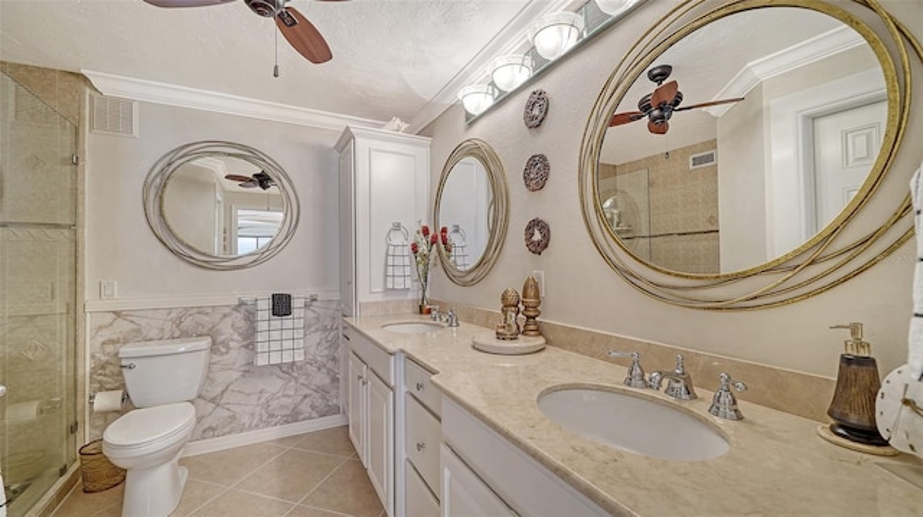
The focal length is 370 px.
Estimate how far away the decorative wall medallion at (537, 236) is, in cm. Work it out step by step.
Endpoints: (537, 217), (537, 255)
Real span ≈ 17.4 cm
Span in pixels = 255 − 217 = 38 px
Depth = focal length × real span ÷ span in pixels = 370 × 17.4 ÷ 38 = 169.4 cm
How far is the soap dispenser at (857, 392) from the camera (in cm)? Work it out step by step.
Endpoints: (848, 324), (861, 444)
Real span ≈ 23.9 cm
Span in pixels = √((861 − 848)² + (444 − 324)²) = 121 px
Depth = focal length × real span ÷ span in pixels = 370 × 23.9 ÷ 121 = 73.1 cm
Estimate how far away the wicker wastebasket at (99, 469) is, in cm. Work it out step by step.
Endpoints: (99, 439), (99, 492)
Real span ≈ 29.8 cm
Span in pixels = 492 − 439 = 53 px
Depth = focal length × real span ÷ span in pixels = 370 × 29.8 ÷ 53 = 208.0 cm
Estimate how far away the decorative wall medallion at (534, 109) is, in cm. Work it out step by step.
Endpoints: (543, 91), (527, 128)
Real span ≈ 19.0 cm
Span in pixels = √((543 − 527)² + (128 − 91)²) = 40 px
Depth = focal length × real span ÷ span in pixels = 370 × 19.0 ÷ 40 = 175.8 cm
